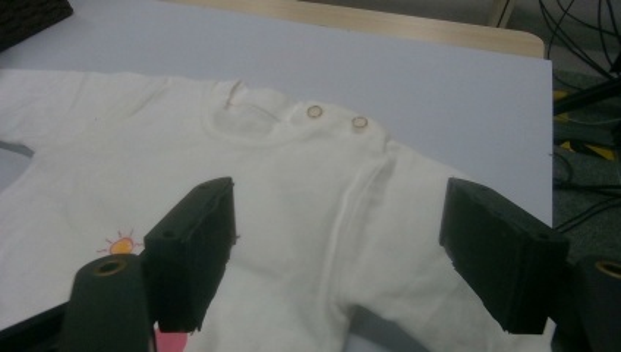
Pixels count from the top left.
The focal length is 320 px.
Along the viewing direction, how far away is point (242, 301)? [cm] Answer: 17.1 cm
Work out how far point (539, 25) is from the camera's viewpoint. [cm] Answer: 156.4 cm
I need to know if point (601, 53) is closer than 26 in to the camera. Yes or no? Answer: no
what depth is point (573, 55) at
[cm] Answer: 141.4 cm
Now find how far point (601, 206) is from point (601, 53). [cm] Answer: 82.2 cm
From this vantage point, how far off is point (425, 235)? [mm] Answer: 175 mm
